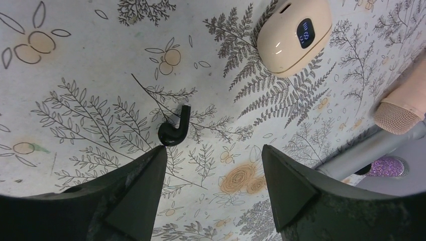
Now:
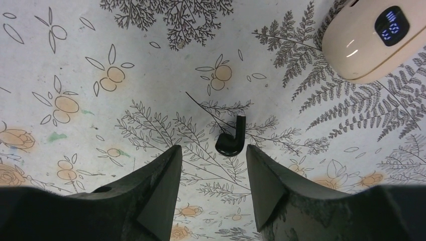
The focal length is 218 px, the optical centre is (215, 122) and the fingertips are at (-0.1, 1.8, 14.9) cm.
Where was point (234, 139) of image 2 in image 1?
[178, 129]
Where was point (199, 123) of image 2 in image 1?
[142, 109]
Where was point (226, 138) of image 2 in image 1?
[170, 127]
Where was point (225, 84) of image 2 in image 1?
[173, 69]
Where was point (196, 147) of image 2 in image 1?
[135, 137]
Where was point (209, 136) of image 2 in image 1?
[151, 125]
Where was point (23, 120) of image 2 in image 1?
out of view
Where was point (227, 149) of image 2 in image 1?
[170, 138]
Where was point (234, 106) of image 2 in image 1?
[179, 93]
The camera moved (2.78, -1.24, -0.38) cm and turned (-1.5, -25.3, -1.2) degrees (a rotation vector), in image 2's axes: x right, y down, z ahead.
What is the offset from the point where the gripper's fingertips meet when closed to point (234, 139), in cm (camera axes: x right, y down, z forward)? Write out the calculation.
Match in image 1: (178, 129)
Lens distortion: small
Without the rotation = (178, 129) rotated by (1.5, 25.3, 1.2) degrees = (276, 124)
Shift in x = 276 - 234 = 42 px
Pixels from centre = 276 - 215 = 61 px
Depth = (focal length * move right - pixels from centre * move ahead) / shift = (218 * 2.78 - 61 * (-0.38)) / 42 = (606.04 - (-23.18)) / 42 = 629.22 / 42 = 15.0 cm
Right of the camera = (x - centre x) * depth / focal length = (234 - 215) * 15.0 / 218 = 1.3 cm
Down from the camera = (y - centre y) * depth / focal length = (139 - 122) * 15.0 / 218 = 1.2 cm
Offset = (right, down, depth) - fingertips = (1.3, 1.2, 15.0) - (-0.1, 1.8, 14.9) = (1.4, -0.6, 0.1) cm
Would the fingertips close on that exact spot? maybe
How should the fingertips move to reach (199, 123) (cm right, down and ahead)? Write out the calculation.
Match in image 1: (142, 109)
Lens distortion: small
Without the rotation = (142, 109) rotated by (1.5, 25.3, 1.2) degrees = (241, 103)
Shift in x = 241 - 199 = 42 px
Pixels from centre = 241 - 215 = 26 px
Depth = (focal length * move right - pixels from centre * move ahead) / shift = (218 * 2.78 - 26 * (-0.38)) / 42 = (606.04 - (-9.88)) / 42 = 615.92 / 42 = 14.7 cm
Right of the camera = (x - centre x) * depth / focal length = (199 - 215) * 14.7 / 218 = -1.1 cm
Down from the camera = (y - centre y) * depth / focal length = (123 - 122) * 14.7 / 218 = 0.1 cm
Offset = (right, down, depth) - fingertips = (-1.1, 0.1, 14.7) - (-0.1, 1.8, 14.9) = (-1.0, -1.7, -0.2) cm
Would the fingertips close on that exact spot? maybe
